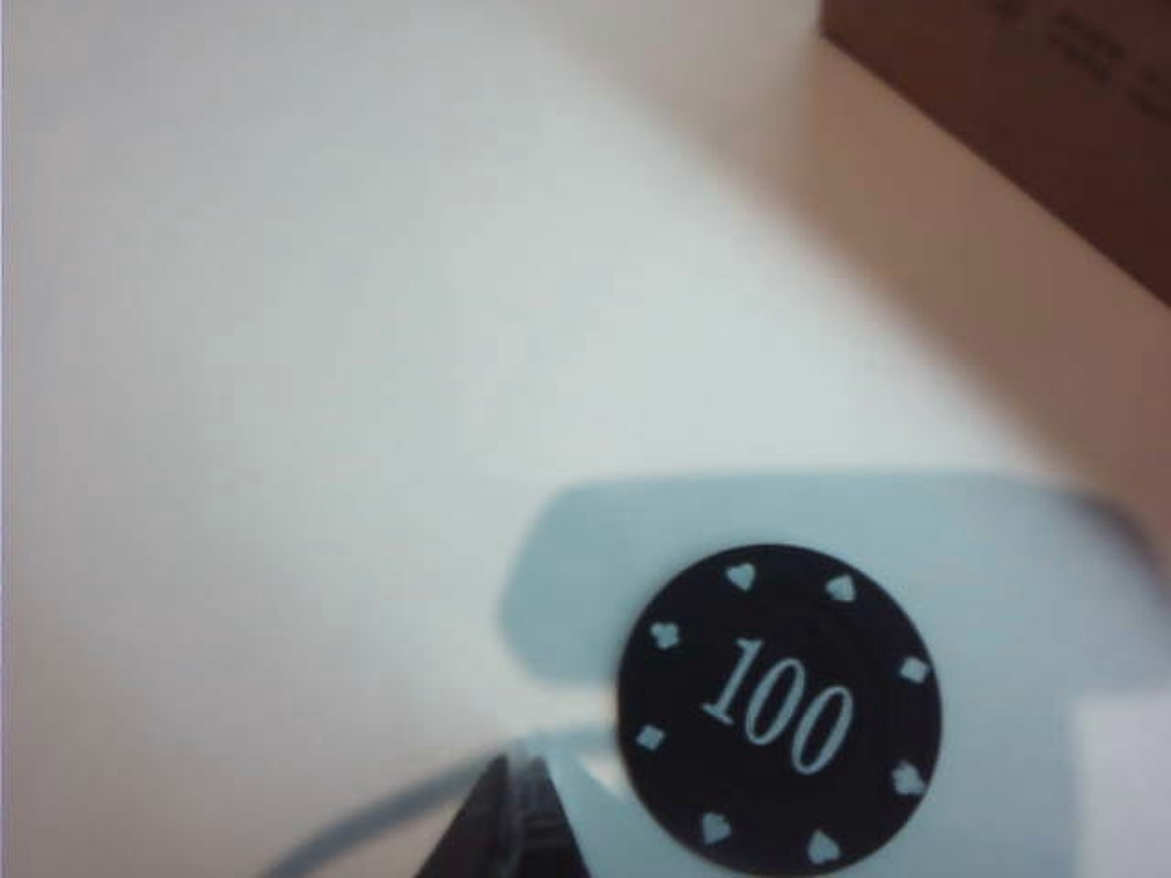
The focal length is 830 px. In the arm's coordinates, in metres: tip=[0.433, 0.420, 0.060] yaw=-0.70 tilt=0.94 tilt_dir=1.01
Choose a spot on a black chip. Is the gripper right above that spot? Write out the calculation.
Black chip: at (782, 723)
Going straight down, the gripper lands at: (549, 761)
Error right in the image: about 0.030 m
Error up in the image: about 0.005 m
Image right, in the arm's axes = (cos(yaw), sin(yaw)) = (cos(-0.70), sin(-0.70)) = (0.765, -0.644)
Image up, in the arm's axes = (-sin(yaw), cos(yaw)) = (0.644, 0.765)
Move = error right * image right + error up * image up = 0.030 * (0.765, -0.644) + 0.005 * (0.644, 0.765) = (0.026, -0.015) m
New position = tip + move = (0.433, 0.420) + (0.026, -0.015) = (0.459, 0.405) m
Distance to move = sqrt(0.026^2 + (-0.015)^2) = 0.030 m
Lined up (within 0.02 m)? 0.030 >= 0.02, so no
